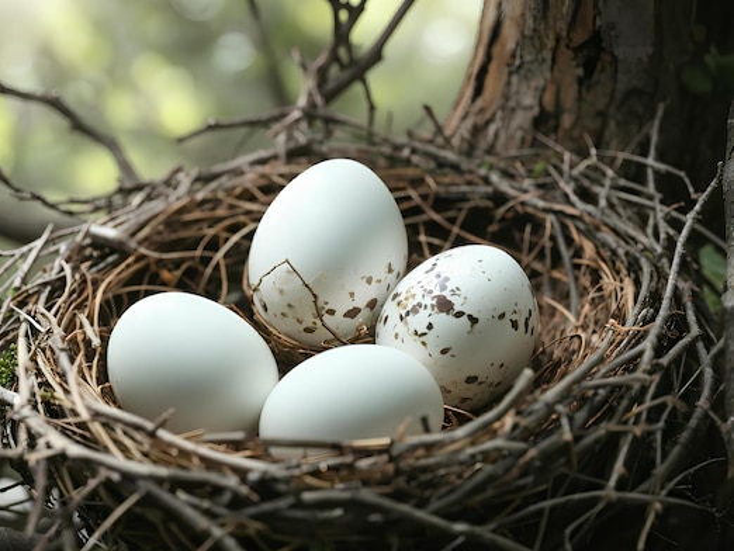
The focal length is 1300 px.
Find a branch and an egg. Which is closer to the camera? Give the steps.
Branch: at (34, 99), depth ≈ 46.0 cm
Egg: at (326, 253), depth ≈ 38.7 cm
Depths: 38.7 < 46.0
Answer: egg
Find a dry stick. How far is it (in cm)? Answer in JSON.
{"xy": [96, 456], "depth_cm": 31.1}
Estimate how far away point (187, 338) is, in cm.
35.8
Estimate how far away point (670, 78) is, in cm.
43.1
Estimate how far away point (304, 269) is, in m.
0.389
